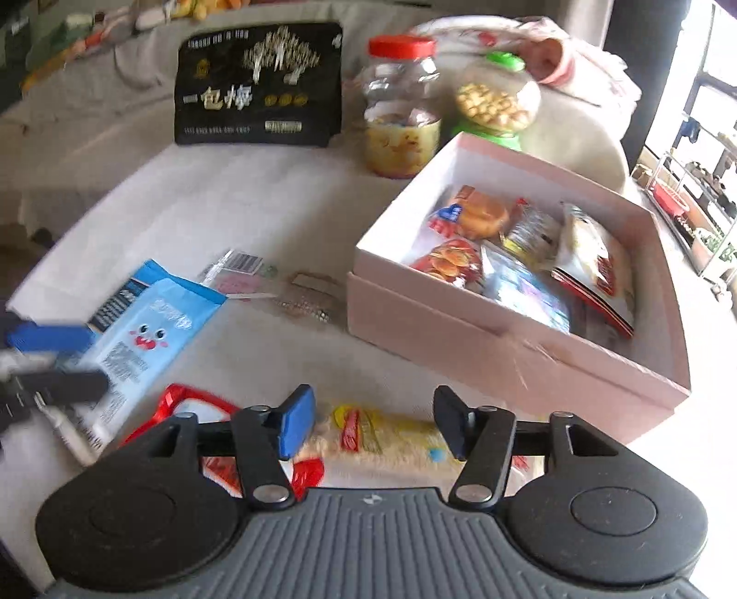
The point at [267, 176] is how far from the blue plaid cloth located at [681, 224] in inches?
I can't find the blue plaid cloth in this picture.
The point at [152, 510] is how far from the camera in inches?
1.7 inches
Where in the image do you see a pale cloth, and how far from the camera (in inches)?
[277, 212], 11.7 inches
Which of these is closer to the viewer: the point at [422, 226] or the point at [394, 434]?
the point at [394, 434]
